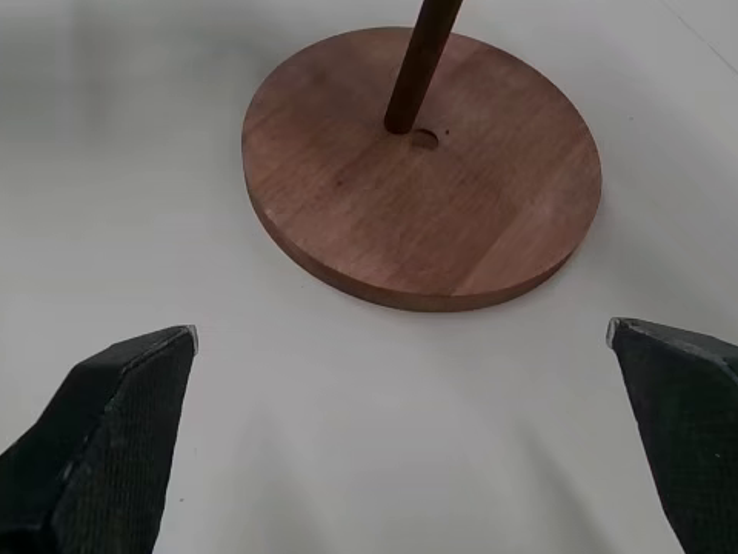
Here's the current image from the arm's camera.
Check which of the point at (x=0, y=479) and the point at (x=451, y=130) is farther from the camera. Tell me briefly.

The point at (x=451, y=130), I'd say.

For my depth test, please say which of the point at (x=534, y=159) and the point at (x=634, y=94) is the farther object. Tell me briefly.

I'd go with the point at (x=634, y=94).

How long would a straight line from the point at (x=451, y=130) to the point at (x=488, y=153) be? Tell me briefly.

approx 0.7in

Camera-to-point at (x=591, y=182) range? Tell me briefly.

9.3in or so.

